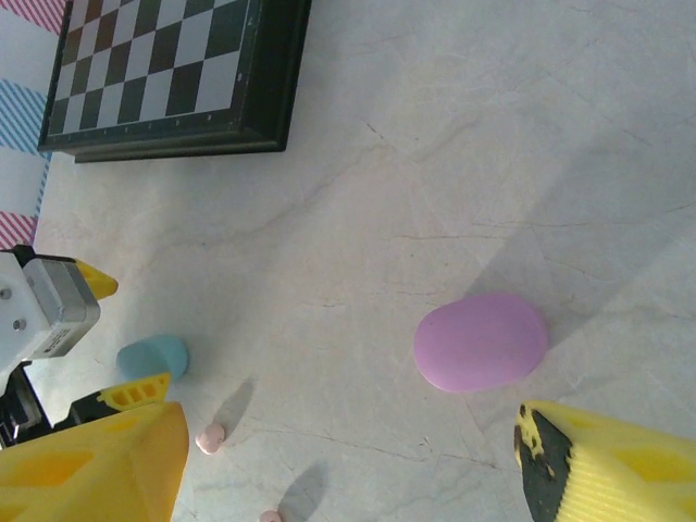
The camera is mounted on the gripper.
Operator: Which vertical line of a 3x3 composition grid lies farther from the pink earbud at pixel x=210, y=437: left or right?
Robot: right
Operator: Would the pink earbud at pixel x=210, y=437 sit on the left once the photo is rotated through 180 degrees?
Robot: no
